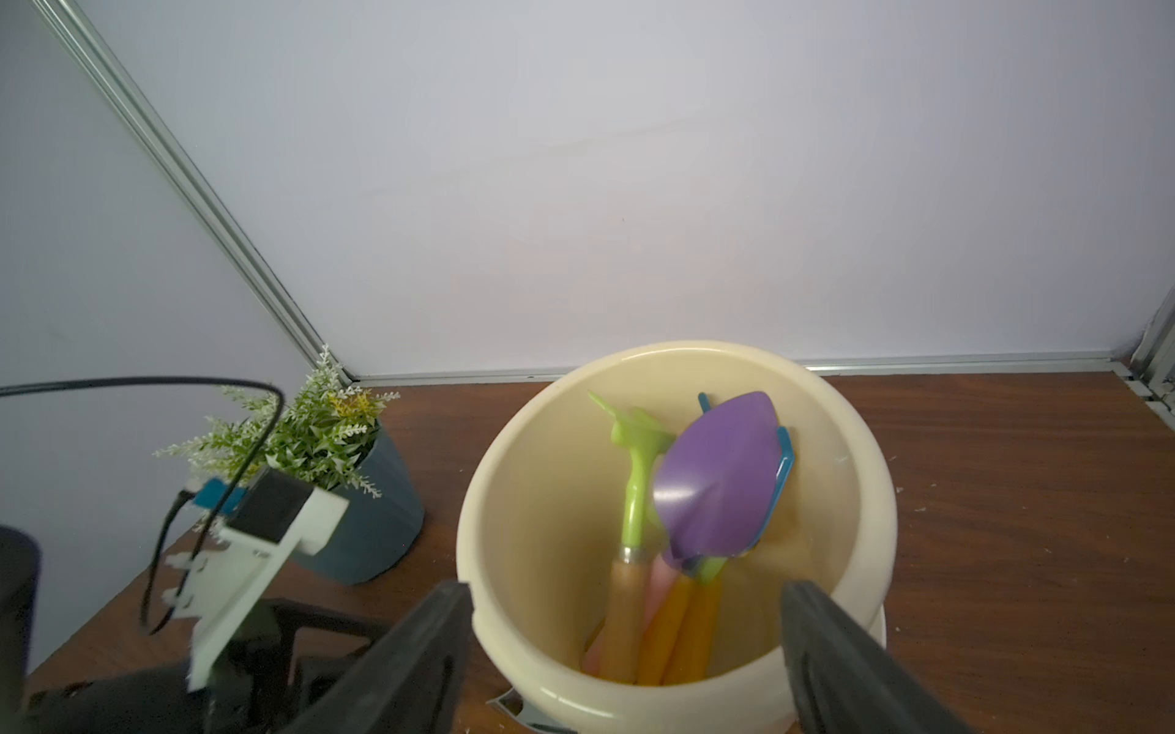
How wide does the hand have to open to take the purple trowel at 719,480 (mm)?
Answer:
approximately 93 mm
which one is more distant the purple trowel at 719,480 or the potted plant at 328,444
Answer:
the potted plant
